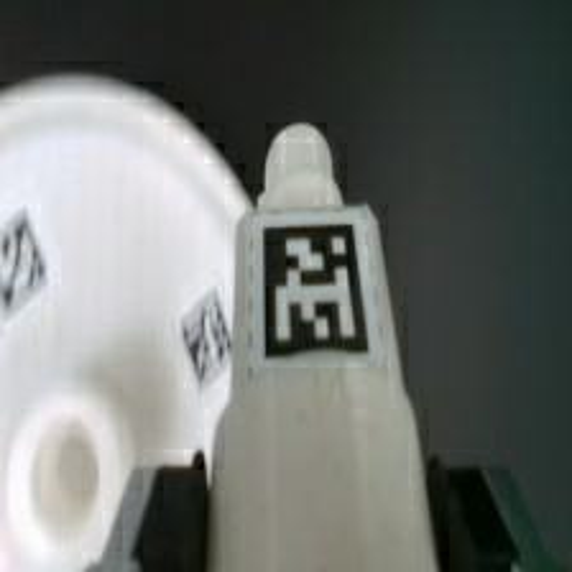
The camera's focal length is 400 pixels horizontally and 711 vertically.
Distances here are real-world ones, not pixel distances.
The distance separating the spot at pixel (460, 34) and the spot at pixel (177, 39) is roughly 16.1 cm.
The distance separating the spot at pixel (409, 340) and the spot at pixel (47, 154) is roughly 18.5 cm.
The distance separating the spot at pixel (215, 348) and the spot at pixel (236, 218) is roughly 3.6 cm.
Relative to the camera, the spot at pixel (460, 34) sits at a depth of 23.7 cm.
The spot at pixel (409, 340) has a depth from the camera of 21.7 cm.
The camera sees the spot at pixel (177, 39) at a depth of 20.6 cm.
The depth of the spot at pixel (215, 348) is 19.3 cm.
